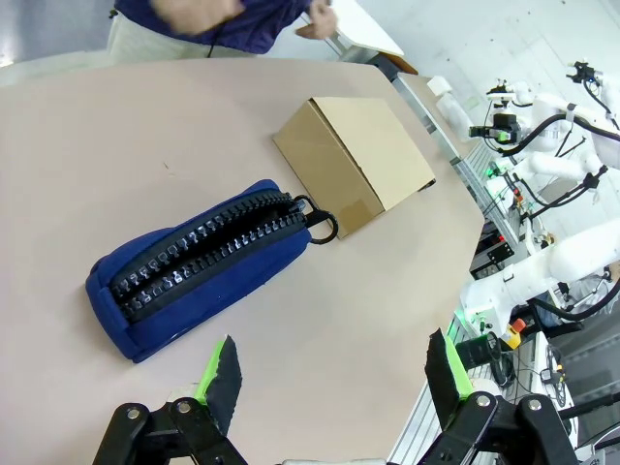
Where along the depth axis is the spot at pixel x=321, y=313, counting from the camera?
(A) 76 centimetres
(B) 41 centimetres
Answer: B
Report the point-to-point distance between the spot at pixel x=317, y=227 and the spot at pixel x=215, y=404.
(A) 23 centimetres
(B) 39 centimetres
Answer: B
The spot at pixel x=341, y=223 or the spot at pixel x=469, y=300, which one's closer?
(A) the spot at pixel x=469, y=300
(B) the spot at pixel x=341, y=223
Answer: B
